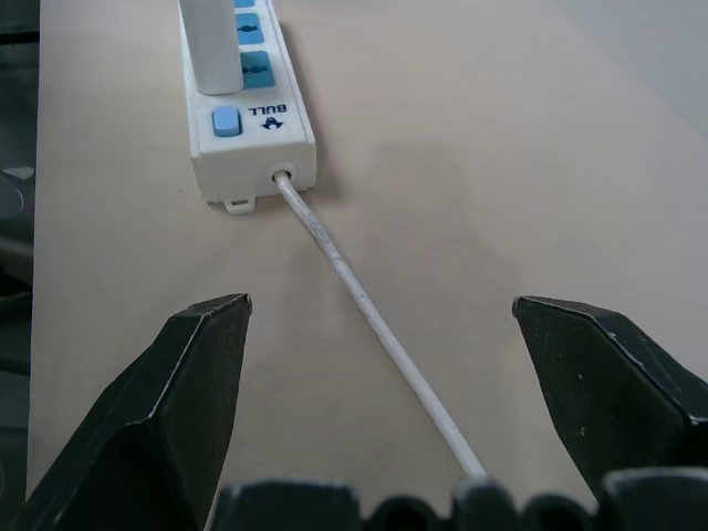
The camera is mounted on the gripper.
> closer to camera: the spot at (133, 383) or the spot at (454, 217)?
The spot at (133, 383).
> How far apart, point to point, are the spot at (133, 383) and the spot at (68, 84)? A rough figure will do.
289 mm.
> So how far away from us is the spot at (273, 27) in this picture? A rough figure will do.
259 mm.
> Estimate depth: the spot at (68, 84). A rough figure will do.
273 mm.
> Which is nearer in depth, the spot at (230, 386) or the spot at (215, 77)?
The spot at (230, 386).
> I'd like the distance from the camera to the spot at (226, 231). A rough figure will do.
222 mm.
